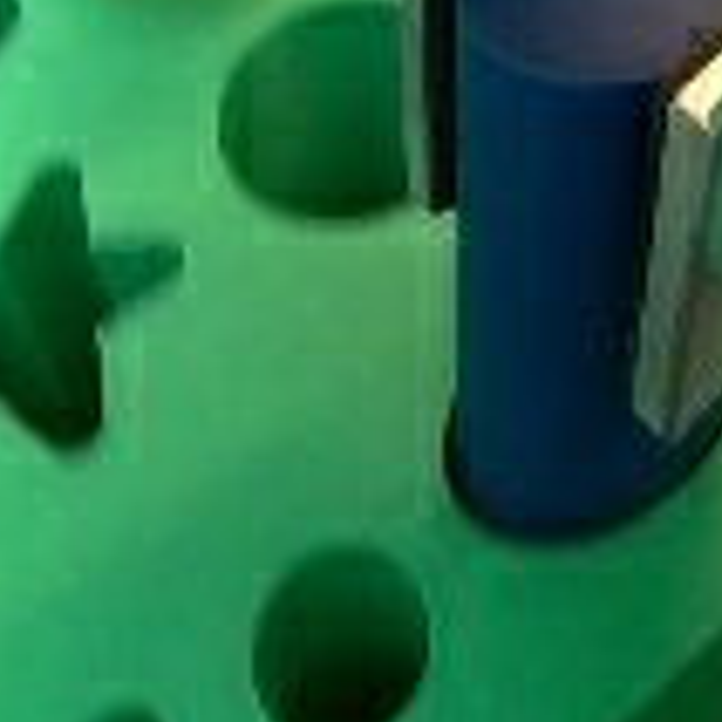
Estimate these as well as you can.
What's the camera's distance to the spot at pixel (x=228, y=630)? 0.167 metres
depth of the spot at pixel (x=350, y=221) 0.271 metres
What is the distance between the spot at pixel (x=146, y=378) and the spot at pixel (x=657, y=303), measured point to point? 0.099 metres
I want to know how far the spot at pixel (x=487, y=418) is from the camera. 0.159 metres
